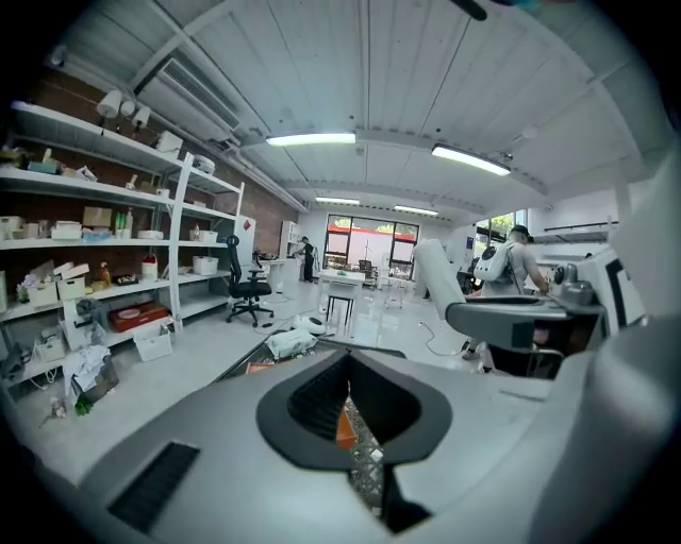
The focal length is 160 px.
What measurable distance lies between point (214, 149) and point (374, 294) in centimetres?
483.5

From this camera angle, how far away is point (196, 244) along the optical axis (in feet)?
5.167

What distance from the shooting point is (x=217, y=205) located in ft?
7.718

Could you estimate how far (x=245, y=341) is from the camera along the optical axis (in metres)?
1.588

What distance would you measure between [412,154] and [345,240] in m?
3.186

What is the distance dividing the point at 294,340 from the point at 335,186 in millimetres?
4033

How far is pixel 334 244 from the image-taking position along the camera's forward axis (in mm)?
5124

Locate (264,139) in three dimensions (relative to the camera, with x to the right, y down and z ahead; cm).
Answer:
(-127.0, -212.1, 204.8)

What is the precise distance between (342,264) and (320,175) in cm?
266.3

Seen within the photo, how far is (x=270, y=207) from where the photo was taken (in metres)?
4.071

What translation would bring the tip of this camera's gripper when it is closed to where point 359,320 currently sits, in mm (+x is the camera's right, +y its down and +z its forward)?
(285, 842, 2615)

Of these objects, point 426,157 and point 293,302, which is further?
point 293,302

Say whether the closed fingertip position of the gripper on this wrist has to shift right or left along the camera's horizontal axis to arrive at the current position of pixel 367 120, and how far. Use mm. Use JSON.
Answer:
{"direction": "right", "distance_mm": 328}

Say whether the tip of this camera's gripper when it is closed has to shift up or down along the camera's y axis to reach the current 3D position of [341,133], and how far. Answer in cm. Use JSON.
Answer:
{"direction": "up", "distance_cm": 170.3}

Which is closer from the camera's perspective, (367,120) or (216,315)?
(367,120)

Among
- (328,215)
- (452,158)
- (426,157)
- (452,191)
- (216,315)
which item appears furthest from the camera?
(328,215)

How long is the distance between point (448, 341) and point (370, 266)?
10.613ft

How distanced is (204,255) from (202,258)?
30.06 inches

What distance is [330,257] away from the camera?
5152 millimetres

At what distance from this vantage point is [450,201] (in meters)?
3.545

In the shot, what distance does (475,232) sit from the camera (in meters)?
4.716

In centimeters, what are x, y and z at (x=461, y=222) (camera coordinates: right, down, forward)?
(404.6, -159.6, 463.9)

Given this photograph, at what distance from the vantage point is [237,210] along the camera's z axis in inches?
85.57

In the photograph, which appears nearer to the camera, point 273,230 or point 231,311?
point 231,311

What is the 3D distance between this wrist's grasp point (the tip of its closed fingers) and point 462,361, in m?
2.410

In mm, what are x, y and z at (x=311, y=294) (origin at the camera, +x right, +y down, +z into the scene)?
(-754, 622, 3824)

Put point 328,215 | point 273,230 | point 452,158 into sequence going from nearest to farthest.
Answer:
point 452,158
point 273,230
point 328,215
